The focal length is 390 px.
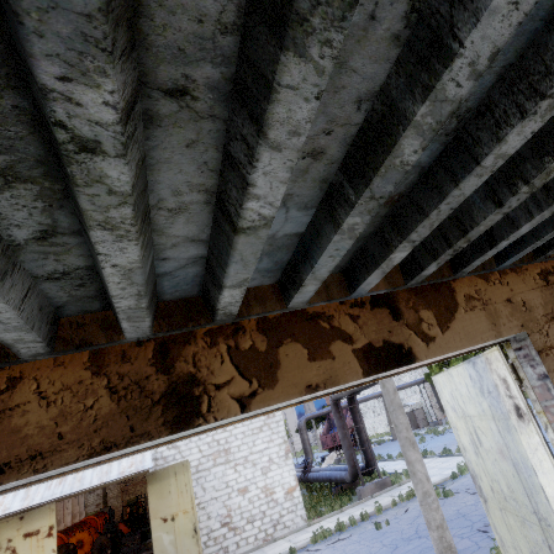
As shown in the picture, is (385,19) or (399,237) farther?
(399,237)

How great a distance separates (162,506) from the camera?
18005mm

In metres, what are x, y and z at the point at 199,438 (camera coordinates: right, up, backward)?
(-3.52, -7.55, -19.93)

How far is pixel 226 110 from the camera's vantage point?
50.3 inches

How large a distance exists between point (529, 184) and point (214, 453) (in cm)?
2028

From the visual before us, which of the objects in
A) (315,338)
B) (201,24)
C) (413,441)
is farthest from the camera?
(413,441)

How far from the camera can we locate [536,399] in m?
3.38

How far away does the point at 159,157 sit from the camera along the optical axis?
55.7 inches

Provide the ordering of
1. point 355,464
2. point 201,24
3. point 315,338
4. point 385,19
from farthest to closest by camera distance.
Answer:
1. point 355,464
2. point 315,338
3. point 385,19
4. point 201,24

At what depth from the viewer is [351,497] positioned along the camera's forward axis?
67.9 feet

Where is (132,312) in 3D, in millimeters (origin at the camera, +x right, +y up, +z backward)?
(-748, -179, -2226)

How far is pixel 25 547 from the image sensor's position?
16671mm

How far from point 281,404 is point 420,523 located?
13.8m

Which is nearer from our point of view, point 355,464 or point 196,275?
point 196,275

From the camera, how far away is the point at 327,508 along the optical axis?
19.9 metres

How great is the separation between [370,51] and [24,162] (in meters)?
1.14

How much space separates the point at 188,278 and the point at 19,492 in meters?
19.5

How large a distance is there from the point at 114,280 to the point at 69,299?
1.96 feet

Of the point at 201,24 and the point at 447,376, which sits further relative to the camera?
the point at 447,376

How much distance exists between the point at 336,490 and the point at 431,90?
2582cm

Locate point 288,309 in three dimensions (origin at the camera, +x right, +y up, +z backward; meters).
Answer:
(0.10, -0.22, -2.92)

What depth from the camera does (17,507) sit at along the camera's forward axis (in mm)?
16478

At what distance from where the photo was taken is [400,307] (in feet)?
10.5
